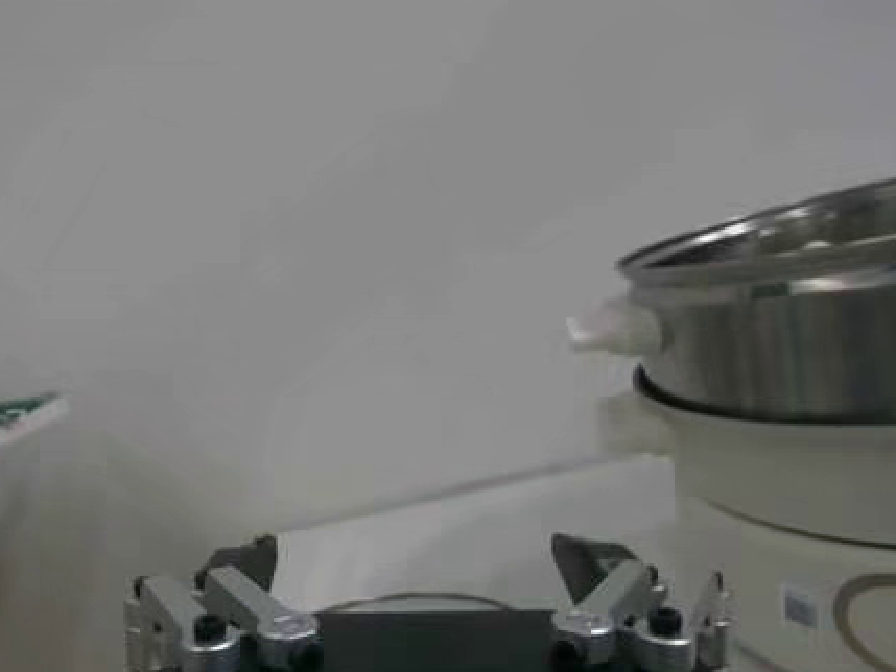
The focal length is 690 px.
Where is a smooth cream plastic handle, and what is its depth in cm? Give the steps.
Position in the image: (621, 330)
Edges: (569, 326), (661, 326)
Span in the image = 661 - 569 = 92 px
Physical span ≈ 4.9 cm
Distance from the camera = focal length * physical span / span in the image = 690 * 4.9 / 92 = 36.8 cm
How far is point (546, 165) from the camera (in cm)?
65.6
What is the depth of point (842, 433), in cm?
27.7
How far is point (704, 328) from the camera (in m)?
0.33
